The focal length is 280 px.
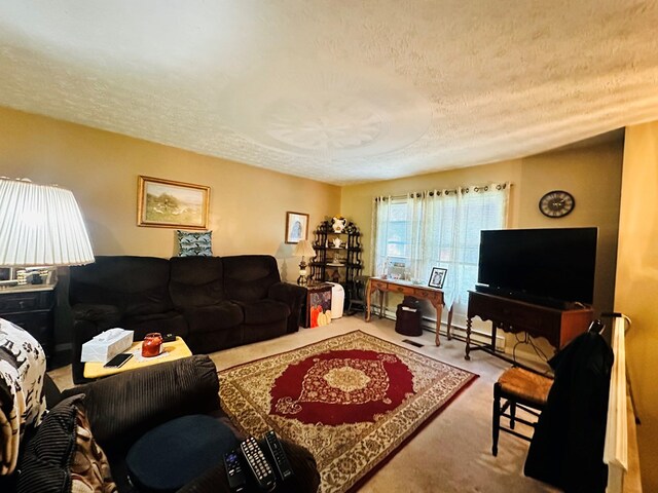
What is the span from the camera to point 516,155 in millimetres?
3236

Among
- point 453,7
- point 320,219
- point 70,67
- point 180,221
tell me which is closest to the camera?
point 453,7

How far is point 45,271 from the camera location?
2574 mm

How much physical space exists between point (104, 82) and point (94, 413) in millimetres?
2163

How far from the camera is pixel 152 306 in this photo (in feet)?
9.76

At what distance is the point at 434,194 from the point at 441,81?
2394mm

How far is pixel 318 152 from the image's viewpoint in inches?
130

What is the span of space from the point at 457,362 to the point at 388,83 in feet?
9.15

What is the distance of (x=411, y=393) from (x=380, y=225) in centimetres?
289

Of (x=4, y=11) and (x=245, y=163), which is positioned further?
(x=245, y=163)

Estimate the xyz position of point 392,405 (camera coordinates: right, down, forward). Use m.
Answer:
(0.50, 1.24, 2.17)

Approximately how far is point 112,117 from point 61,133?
66 centimetres

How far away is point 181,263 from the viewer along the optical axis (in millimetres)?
3416

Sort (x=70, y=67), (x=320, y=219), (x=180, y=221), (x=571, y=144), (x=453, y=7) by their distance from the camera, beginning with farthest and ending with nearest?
(x=320, y=219)
(x=180, y=221)
(x=571, y=144)
(x=70, y=67)
(x=453, y=7)

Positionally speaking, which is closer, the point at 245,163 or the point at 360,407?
the point at 360,407

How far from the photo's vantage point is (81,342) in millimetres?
2260

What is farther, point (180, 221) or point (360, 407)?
point (180, 221)

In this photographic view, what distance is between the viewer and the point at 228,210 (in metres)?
4.00

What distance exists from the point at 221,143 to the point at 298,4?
2.25 m

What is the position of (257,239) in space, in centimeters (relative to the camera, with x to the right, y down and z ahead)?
(-112, -10, 433)

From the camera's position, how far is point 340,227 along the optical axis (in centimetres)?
500

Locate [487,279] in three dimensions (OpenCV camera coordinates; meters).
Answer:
(1.81, 0.38, 3.15)

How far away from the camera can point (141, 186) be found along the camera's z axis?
3.27 meters
